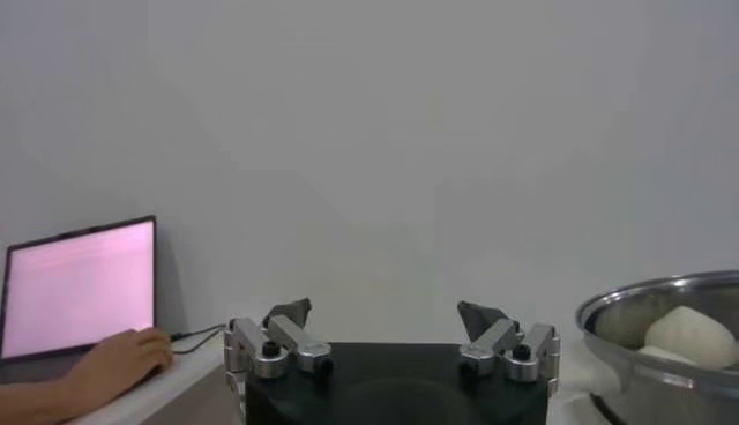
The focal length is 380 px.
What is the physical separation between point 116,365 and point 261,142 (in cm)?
41.6

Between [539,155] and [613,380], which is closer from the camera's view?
[613,380]

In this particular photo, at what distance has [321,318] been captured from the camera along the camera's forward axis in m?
0.699

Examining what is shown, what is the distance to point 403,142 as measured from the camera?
658 millimetres

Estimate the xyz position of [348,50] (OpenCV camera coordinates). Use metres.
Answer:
(-0.041, -0.289, 0.668)

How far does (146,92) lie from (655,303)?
0.901m

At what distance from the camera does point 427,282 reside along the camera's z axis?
66.1cm

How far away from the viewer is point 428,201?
654 mm

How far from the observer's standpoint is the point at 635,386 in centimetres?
28.4

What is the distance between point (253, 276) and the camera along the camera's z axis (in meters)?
0.719

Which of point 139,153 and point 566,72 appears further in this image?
point 139,153

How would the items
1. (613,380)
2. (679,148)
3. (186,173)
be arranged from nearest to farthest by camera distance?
(613,380) < (679,148) < (186,173)

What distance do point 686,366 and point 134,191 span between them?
865 mm

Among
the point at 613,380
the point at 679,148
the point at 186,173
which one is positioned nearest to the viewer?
the point at 613,380

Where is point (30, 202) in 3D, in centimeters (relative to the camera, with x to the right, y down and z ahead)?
(-72.5, -2.4, 79.9)

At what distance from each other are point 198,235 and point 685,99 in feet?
2.824

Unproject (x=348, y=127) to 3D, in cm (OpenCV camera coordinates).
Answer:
(-4.1, -15.3, 67.5)

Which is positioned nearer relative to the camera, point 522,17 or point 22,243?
point 522,17

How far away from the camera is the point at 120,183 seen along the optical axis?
76.3cm

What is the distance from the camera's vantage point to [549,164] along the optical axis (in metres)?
0.616

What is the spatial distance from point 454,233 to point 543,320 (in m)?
0.205

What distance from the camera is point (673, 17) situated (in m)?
0.575

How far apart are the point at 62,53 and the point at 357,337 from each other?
83.0 cm
